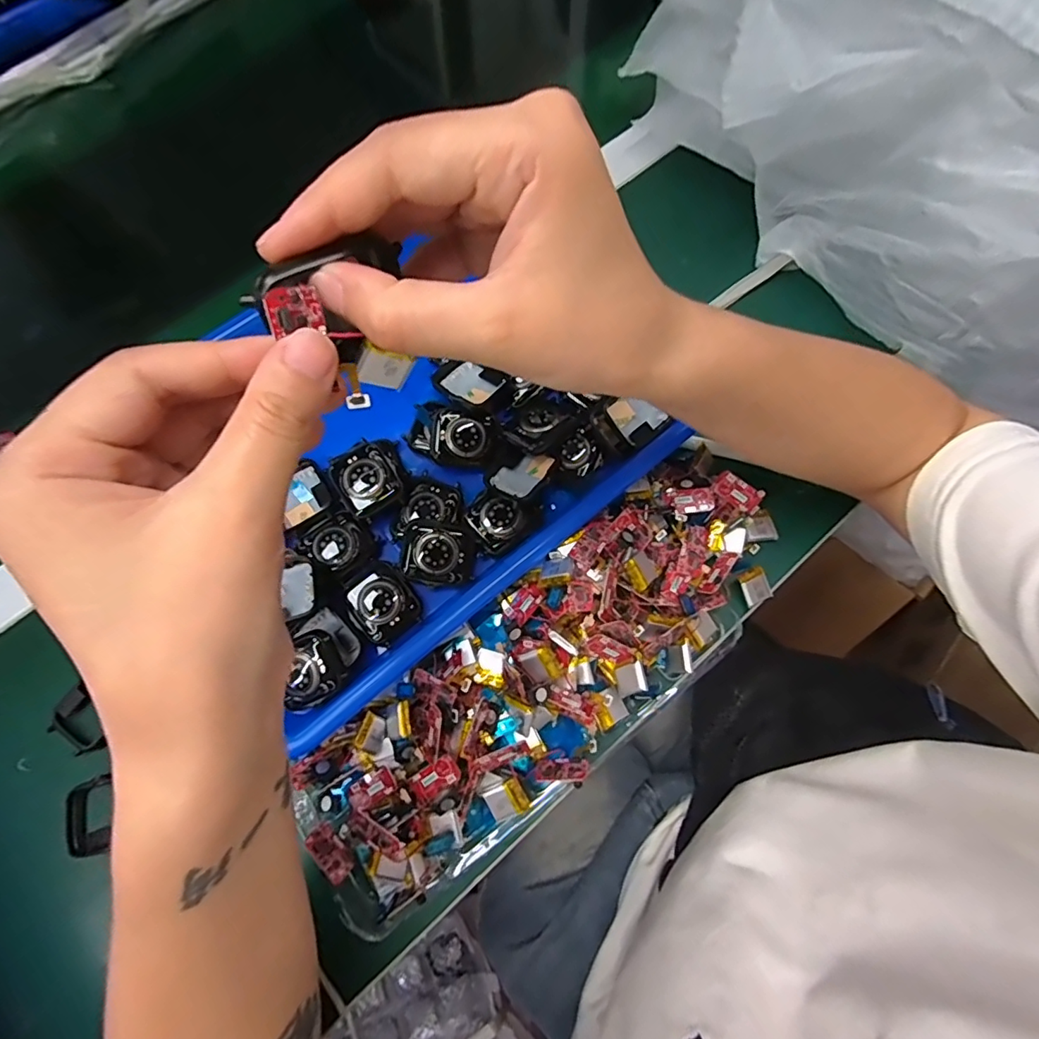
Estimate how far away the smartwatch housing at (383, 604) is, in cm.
30.7
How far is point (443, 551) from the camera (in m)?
0.301
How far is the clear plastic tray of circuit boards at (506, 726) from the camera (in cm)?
29.5
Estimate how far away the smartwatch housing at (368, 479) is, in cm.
31.8
